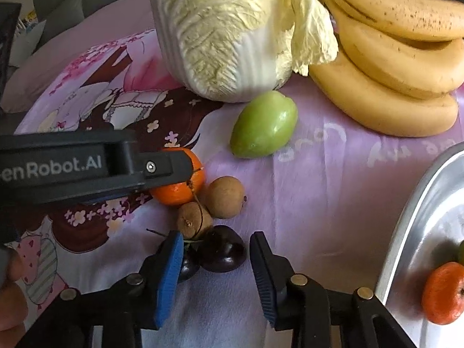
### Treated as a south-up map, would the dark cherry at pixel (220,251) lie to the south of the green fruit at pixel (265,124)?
no

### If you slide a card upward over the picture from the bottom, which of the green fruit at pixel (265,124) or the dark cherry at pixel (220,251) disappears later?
the green fruit

